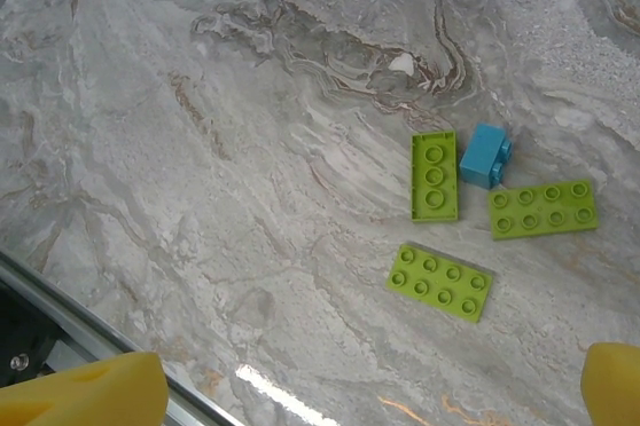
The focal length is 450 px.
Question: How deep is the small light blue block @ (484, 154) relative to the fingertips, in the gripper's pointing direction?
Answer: 197 millimetres ahead.

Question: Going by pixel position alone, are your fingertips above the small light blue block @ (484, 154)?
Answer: No.

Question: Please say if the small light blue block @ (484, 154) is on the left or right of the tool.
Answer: Right, as far as I can tell.

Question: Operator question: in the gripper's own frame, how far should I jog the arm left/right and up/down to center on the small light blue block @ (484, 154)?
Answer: It's 72 millimetres to the right and 22 millimetres down.

